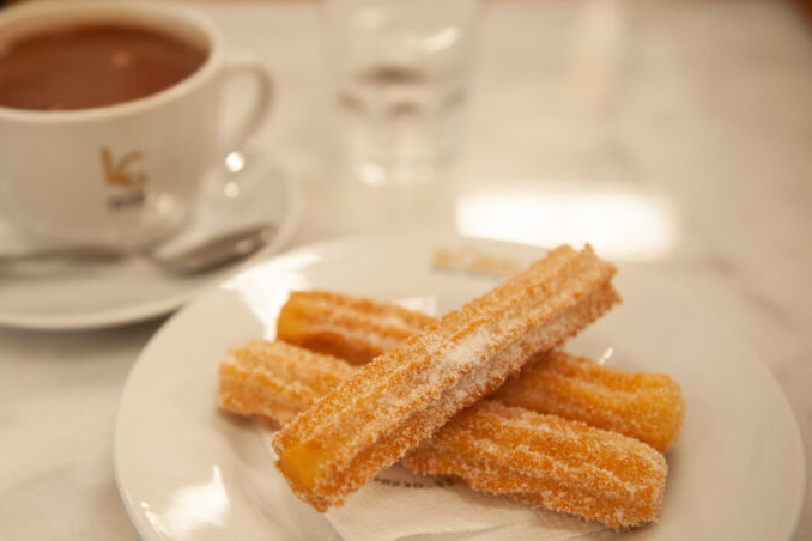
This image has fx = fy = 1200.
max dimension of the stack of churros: 5.3 inches
